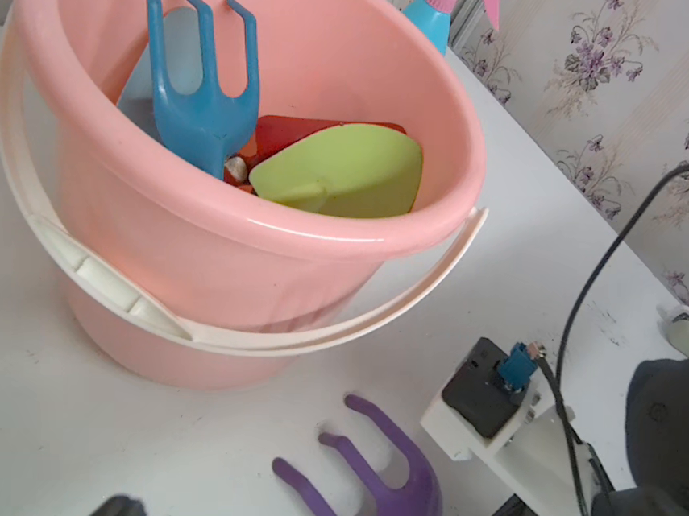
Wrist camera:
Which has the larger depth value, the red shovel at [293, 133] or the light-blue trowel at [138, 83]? red shovel
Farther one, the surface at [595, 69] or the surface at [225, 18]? surface at [595, 69]
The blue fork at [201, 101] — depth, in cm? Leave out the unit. 29.1
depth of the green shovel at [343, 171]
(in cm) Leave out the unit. 31.1
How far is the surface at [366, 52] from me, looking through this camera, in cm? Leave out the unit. 32.8
